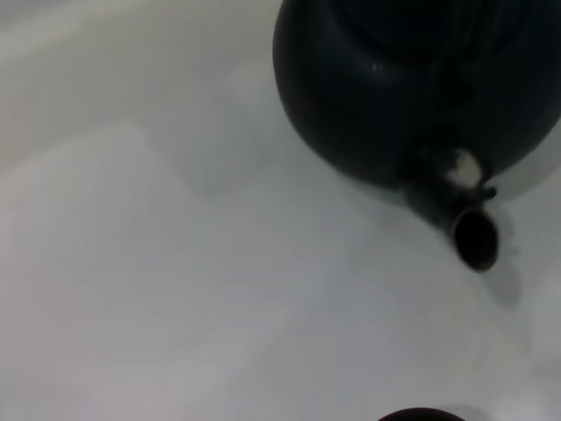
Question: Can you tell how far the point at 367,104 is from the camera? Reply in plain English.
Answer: 8 inches.

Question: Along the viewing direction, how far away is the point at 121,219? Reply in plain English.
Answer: It's about 10 inches away.

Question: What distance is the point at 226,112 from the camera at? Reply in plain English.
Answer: Around 11 inches.

